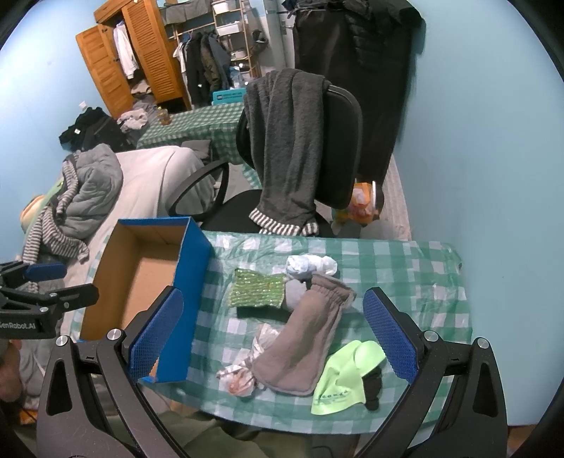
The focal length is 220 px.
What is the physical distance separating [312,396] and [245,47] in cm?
256.8

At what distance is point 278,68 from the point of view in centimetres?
203.1

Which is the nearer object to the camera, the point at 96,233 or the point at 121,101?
the point at 96,233

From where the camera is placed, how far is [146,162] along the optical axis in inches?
47.46

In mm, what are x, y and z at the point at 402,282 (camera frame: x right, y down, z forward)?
(262, 108, 372)

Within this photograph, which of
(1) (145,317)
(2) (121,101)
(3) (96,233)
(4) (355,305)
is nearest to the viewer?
(1) (145,317)

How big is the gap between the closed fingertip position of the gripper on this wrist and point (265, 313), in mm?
285

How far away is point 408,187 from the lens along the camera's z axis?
773mm

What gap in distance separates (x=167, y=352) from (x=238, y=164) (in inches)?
64.51

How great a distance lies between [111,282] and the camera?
39.7 centimetres

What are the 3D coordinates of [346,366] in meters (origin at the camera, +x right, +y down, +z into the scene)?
(0.117, 0.218, 0.279)

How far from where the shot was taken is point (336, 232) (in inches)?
38.98

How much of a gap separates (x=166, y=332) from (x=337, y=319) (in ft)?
0.97

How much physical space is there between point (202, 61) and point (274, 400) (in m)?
2.45

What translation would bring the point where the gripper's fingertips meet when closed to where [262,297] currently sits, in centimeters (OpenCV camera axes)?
(-1.8, 8.2, 23.6)

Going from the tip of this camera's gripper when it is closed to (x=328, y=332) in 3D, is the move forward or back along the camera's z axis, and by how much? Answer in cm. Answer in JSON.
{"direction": "forward", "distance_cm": 18.7}

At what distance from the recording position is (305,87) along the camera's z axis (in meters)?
0.50

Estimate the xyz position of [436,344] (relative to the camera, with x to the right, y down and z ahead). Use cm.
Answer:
(6.2, 4.4, 5.6)

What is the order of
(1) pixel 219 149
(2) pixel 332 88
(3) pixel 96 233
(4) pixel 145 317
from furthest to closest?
(1) pixel 219 149 > (3) pixel 96 233 > (2) pixel 332 88 > (4) pixel 145 317

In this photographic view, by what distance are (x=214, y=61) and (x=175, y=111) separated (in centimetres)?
84.4

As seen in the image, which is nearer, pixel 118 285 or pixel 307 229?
pixel 118 285

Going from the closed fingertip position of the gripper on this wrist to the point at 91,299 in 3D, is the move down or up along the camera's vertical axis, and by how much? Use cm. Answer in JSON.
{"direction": "down", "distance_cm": 2.2}

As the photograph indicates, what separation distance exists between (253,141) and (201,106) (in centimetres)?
178.5

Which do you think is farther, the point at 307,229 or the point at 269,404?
the point at 307,229

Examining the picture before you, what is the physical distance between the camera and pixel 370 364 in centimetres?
27.0

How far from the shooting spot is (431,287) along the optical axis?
1.147ft

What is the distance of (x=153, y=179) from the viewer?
3.533 feet
